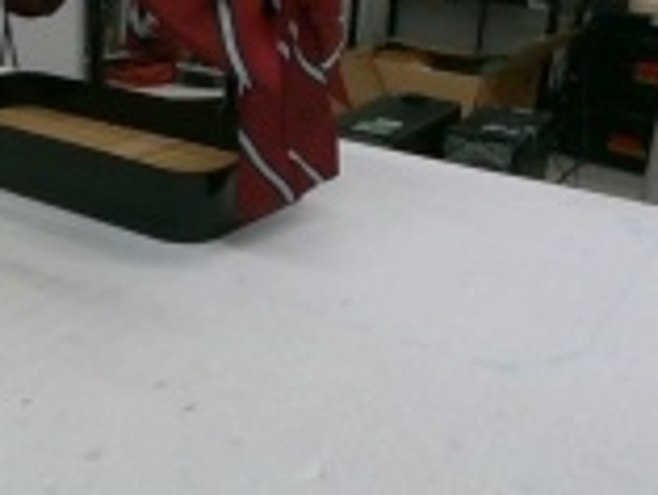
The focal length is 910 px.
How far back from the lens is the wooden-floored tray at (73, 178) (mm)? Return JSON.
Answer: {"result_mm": 371}
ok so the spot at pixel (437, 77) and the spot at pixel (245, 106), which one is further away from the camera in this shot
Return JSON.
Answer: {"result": "spot at pixel (437, 77)"}
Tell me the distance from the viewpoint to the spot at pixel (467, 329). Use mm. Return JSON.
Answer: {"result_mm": 309}
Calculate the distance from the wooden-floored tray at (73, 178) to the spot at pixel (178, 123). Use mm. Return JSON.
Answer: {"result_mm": 100}
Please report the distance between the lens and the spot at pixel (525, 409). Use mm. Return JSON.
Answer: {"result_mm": 266}
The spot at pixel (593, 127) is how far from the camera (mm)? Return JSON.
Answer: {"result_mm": 2896}
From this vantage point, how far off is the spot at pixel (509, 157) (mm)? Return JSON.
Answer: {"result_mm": 1806}
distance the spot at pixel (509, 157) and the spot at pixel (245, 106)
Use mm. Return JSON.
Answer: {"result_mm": 1526}
